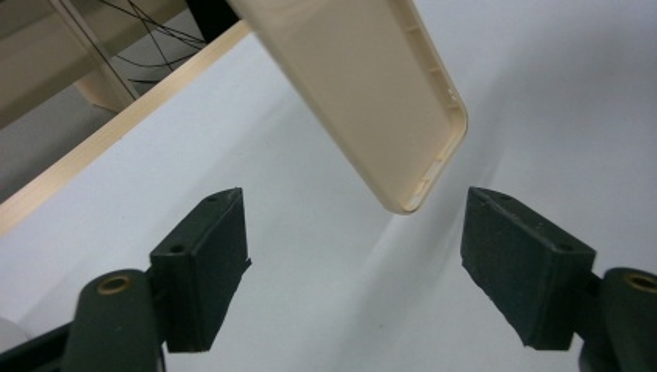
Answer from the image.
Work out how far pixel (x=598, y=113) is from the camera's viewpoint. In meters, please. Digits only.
0.269
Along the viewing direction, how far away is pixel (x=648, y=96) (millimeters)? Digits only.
270
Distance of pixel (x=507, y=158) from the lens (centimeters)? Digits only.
25.8
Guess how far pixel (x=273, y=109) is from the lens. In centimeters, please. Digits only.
36.5
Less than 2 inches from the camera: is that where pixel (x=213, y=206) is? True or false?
false
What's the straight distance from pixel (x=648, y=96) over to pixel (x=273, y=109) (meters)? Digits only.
0.332
